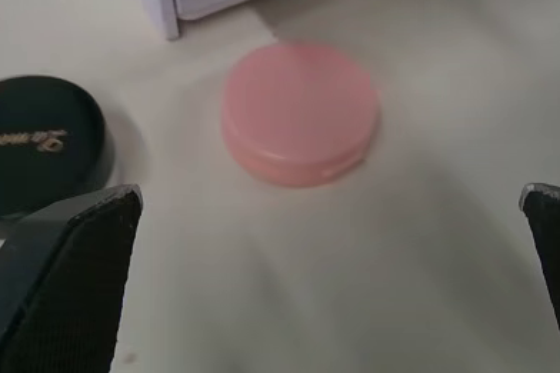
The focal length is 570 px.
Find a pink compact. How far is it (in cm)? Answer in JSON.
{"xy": [302, 107], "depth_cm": 19.7}
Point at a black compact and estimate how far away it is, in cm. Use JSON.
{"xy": [23, 145], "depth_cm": 16.7}
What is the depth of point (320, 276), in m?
0.176
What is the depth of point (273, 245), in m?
0.182
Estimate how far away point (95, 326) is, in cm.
7.8
